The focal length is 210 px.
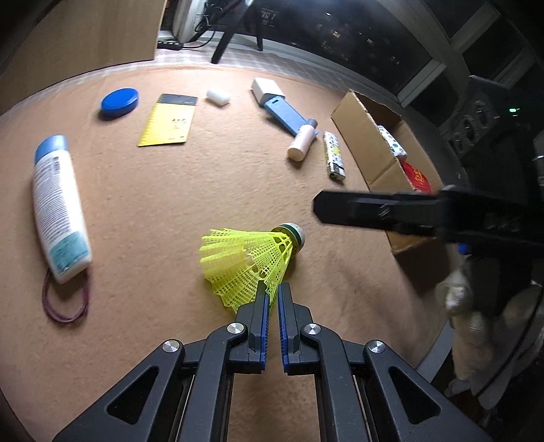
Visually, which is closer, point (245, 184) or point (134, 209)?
point (134, 209)

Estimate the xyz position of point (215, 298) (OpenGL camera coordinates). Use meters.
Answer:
(-0.044, -0.052, -0.151)

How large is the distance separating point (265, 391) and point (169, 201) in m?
0.183

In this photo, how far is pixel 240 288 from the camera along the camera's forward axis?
139mm

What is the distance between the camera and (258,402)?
0.133 m

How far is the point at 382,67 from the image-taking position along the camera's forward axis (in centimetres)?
56.3

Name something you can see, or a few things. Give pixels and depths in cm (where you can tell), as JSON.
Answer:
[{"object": "patterned lighter", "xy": [333, 155], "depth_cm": 26.5}, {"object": "red rubber band", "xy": [65, 303]}, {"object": "yellow shuttlecock", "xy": [252, 262], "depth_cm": 13.4}, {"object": "yellow card", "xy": [168, 121], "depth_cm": 19.8}, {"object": "pink tube", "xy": [301, 143], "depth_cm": 23.3}, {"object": "blue lid", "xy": [119, 102], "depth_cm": 16.8}]

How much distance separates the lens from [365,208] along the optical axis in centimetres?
12.6

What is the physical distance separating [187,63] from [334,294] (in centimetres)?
42.8

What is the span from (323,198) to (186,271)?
4.60 inches

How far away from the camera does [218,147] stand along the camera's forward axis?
20.9 centimetres

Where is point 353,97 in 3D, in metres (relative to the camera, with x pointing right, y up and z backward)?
(0.129, 0.216, -0.272)

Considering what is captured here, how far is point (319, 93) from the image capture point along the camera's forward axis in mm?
371

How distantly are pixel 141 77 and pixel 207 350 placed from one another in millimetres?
364

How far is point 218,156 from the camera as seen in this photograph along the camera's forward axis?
204 mm

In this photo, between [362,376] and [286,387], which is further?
[286,387]

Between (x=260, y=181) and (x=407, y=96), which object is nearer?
(x=260, y=181)

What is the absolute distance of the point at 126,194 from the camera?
150mm
